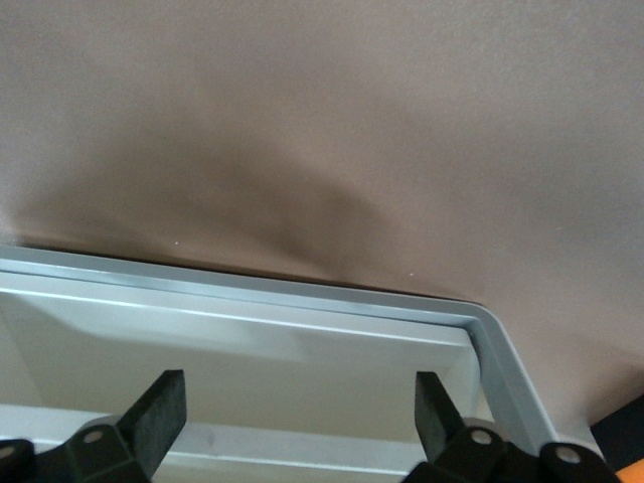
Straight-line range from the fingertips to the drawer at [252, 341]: 5.1 cm.
